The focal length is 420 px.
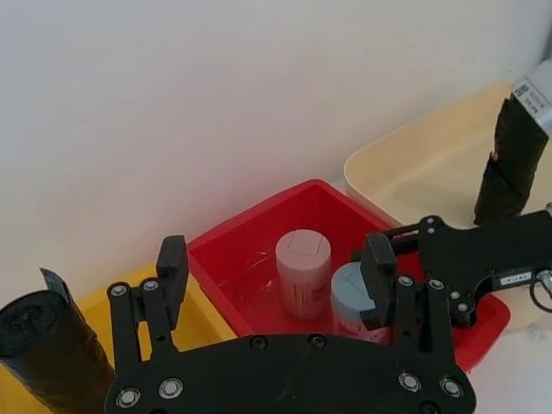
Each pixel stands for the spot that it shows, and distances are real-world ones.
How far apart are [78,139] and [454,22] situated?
0.50m

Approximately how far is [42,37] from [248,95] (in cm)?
19.5

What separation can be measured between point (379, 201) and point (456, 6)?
279 millimetres

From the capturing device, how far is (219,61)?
0.40 meters

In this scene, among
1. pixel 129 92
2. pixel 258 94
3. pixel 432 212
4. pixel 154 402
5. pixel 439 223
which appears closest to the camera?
pixel 154 402

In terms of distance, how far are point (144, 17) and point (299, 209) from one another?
25.1 centimetres

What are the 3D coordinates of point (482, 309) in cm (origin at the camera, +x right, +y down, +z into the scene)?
(17.1, 8.5, 34.3)

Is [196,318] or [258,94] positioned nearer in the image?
[196,318]

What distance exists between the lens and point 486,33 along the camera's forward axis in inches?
24.40

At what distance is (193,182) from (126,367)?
33.6 cm

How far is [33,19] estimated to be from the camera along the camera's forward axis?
0.29 meters

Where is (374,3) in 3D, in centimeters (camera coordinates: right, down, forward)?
(11.2, -23.1, 47.2)

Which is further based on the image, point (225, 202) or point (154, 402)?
point (225, 202)

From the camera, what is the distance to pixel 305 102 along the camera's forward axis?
48.6cm

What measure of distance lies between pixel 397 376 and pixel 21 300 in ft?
0.77

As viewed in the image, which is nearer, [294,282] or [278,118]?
[294,282]

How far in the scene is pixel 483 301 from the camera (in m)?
0.34

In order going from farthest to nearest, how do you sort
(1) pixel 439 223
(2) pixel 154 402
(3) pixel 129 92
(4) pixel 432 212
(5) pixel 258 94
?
1. (4) pixel 432 212
2. (5) pixel 258 94
3. (3) pixel 129 92
4. (1) pixel 439 223
5. (2) pixel 154 402

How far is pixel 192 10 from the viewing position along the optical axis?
35.9 centimetres

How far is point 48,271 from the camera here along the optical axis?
0.28 meters

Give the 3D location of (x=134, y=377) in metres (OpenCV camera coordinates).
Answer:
(-0.037, 0.045, 0.107)

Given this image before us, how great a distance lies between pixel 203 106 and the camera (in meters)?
0.41

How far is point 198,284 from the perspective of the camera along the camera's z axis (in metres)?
0.38
